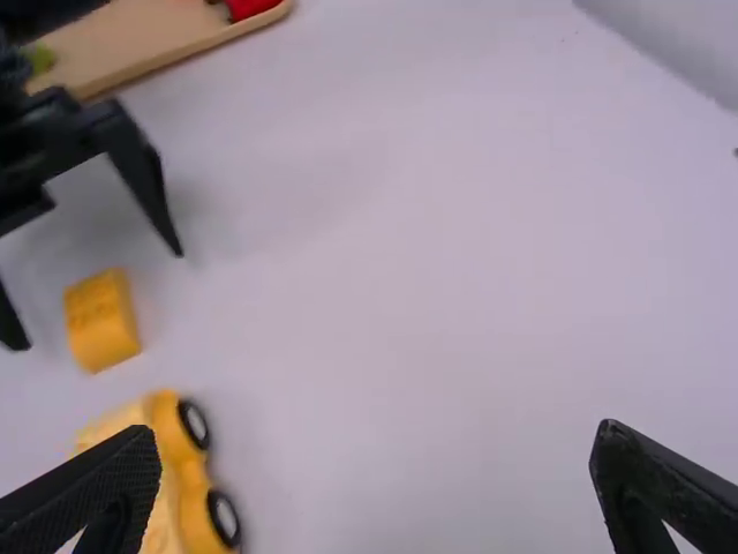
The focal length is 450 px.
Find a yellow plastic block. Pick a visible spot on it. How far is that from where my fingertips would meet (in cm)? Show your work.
Where the fingertips would meet: at (373, 448), depth ≈ 9.5 cm
Yellow plastic block: at (98, 306), depth ≈ 25.5 cm
Forward = object depth - fingertip depth = 25.5 - 9.5 = 16.0 cm
Right of the fingertips ≈ -15.5 cm
Down from the fingertips ≈ -2.1 cm
Total distance = √(forward² + right² + down²) = √(16.0² + (-15.5)² + (-2.1)²) = 22.4 cm
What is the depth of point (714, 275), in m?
0.26
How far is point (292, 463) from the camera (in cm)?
22.9
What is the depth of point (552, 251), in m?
0.27
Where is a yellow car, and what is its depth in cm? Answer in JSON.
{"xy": [193, 519], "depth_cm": 18.9}
